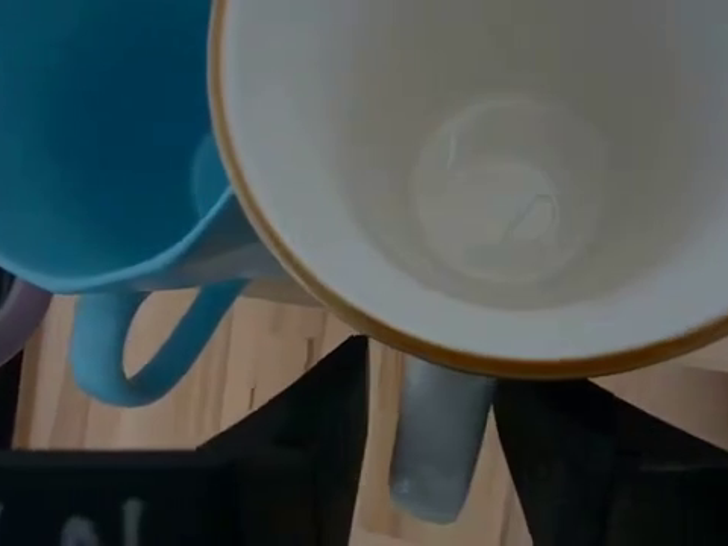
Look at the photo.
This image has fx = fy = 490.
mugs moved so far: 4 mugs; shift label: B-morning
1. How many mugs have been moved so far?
So far, 4 mugs have been moved.
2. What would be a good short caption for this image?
A gripper closing in on a mug's handle.
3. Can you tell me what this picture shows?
It is a close view from above of a white mug with a brown rim beside a blue mug, with dark gripper fingers around the white mug's handle and a wooden surface below.
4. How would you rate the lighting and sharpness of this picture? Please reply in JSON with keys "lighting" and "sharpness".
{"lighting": "dim", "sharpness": "somewhat soft"}
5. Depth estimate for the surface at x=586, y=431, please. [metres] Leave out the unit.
0.064
